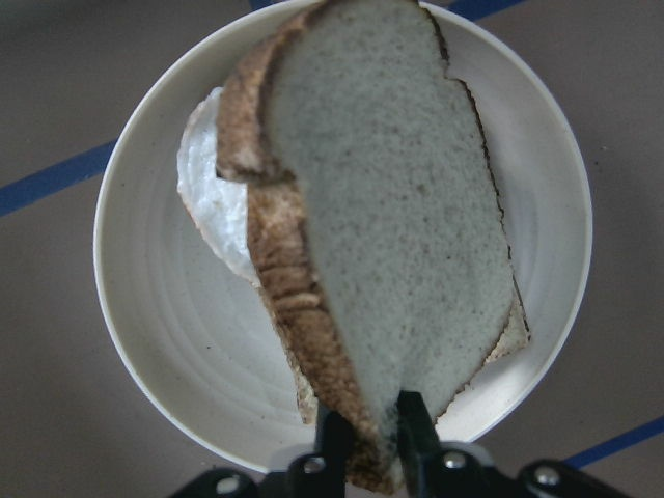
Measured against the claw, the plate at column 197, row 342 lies left.
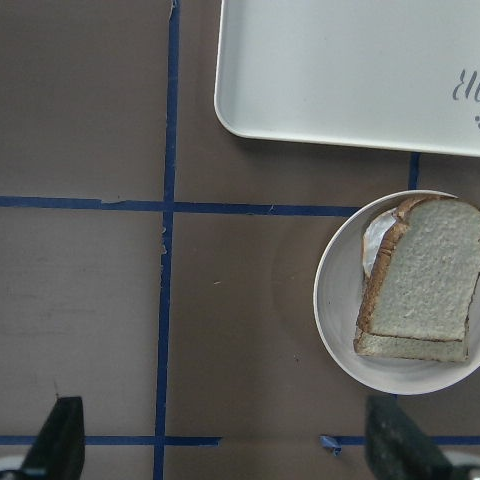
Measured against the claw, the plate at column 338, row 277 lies right.
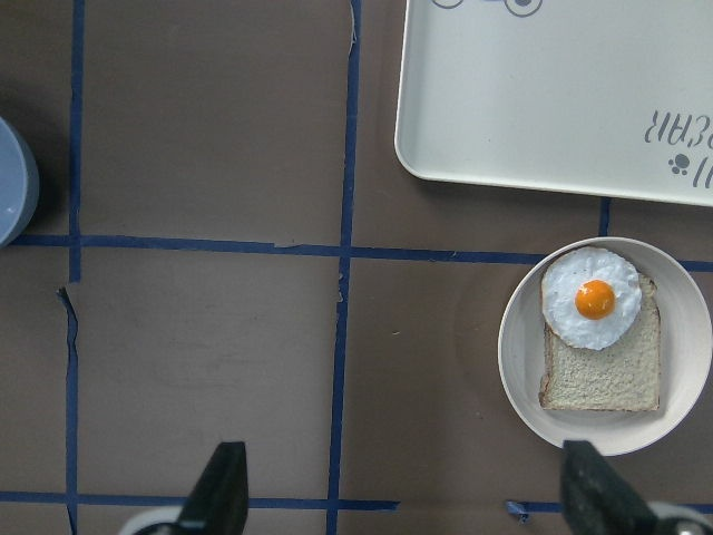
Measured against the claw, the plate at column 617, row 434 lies right.
